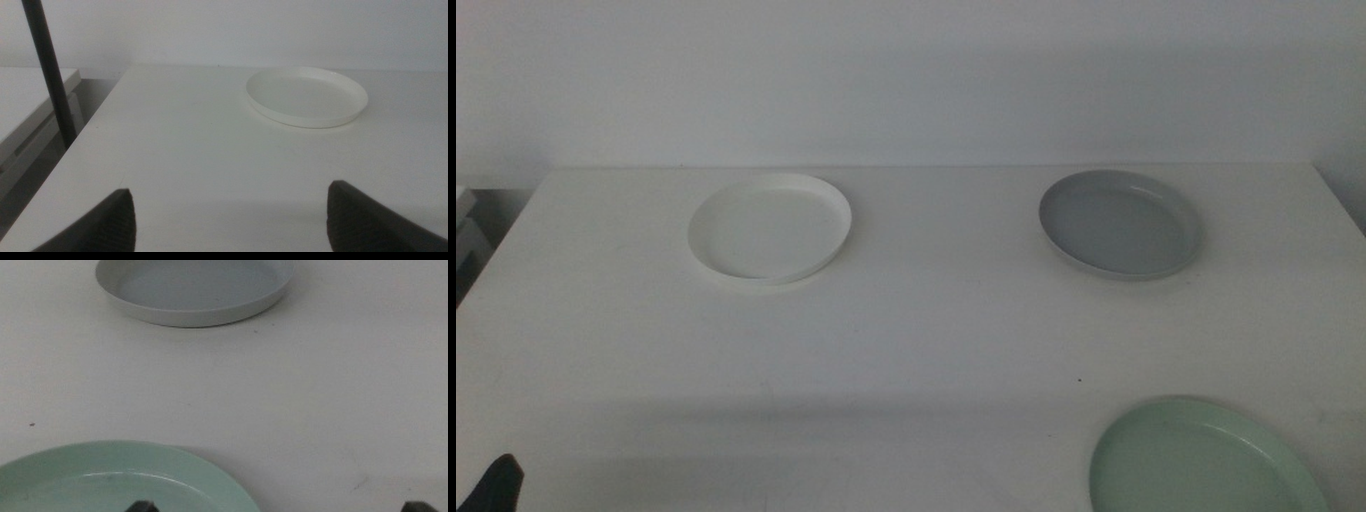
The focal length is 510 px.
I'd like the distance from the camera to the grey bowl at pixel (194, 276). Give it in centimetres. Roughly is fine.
52
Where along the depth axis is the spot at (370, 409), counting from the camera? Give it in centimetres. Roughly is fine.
34
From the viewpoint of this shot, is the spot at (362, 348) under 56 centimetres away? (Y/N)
Y
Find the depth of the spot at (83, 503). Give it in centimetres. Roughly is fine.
28
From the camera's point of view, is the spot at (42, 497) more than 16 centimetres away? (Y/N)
Y
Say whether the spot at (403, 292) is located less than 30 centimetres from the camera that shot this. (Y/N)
N
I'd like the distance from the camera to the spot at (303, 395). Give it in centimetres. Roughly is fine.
36
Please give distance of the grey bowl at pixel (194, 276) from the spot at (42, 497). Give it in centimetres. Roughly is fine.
30
